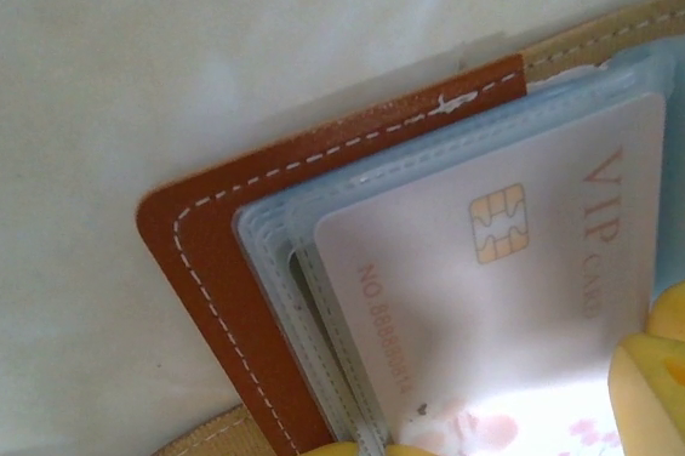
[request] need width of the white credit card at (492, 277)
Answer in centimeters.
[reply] I'd estimate 5.4 cm.
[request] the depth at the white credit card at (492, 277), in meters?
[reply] The white credit card at (492, 277) sits about 0.076 m away.
